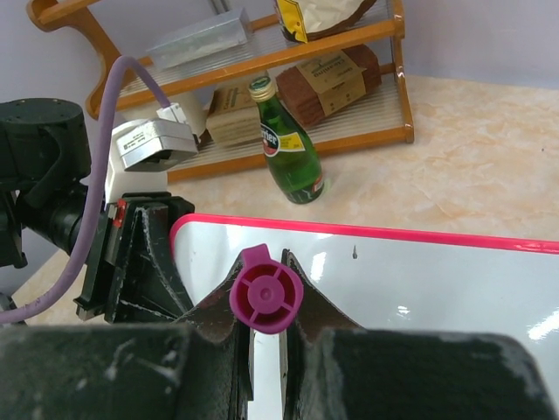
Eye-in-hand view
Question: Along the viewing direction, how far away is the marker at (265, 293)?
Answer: Approximately 3 inches.

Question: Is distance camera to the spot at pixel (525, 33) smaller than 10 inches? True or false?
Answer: False.

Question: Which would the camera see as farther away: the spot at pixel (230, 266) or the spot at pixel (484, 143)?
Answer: The spot at pixel (484, 143).

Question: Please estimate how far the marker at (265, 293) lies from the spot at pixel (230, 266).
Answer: Approximately 7 inches.

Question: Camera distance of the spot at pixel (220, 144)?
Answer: Approximately 24 inches.

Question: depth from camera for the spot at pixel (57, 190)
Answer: Approximately 11 inches.

